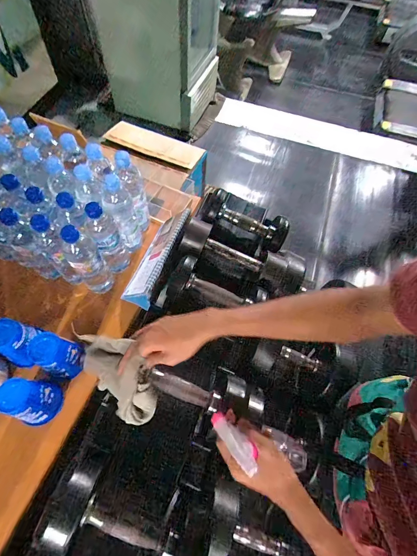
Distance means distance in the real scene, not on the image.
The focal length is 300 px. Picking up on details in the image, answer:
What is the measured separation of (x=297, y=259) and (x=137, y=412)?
0.635 m

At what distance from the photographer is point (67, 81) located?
74.93 inches

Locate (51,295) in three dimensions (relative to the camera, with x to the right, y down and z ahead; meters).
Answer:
(-0.390, 0.043, 0.748)

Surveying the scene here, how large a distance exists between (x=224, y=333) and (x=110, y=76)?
6.478 ft

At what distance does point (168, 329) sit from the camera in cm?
45.2

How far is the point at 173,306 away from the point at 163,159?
0.588 meters

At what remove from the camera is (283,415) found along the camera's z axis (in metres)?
0.779

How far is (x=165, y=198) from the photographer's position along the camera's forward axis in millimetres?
861

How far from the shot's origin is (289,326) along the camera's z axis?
456 millimetres

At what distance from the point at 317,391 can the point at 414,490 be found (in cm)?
38.7

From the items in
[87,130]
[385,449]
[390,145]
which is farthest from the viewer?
[87,130]

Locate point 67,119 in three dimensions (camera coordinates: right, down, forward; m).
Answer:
(-1.023, -1.157, 2.142)

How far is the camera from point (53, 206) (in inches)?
24.53

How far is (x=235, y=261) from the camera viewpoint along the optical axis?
69.4 cm

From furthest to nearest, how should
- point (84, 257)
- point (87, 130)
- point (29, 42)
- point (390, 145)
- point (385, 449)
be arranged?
point (87, 130) → point (390, 145) → point (29, 42) → point (84, 257) → point (385, 449)

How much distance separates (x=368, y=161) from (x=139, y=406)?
85.61 inches

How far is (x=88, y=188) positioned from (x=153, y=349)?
393mm

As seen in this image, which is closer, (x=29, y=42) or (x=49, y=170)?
(x=49, y=170)

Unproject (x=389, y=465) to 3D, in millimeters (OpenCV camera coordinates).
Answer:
(243, 253, 418)

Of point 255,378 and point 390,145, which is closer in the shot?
point 255,378

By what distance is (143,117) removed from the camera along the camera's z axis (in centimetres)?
207.4

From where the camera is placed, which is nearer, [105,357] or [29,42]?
[105,357]

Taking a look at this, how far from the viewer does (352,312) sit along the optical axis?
0.439 metres
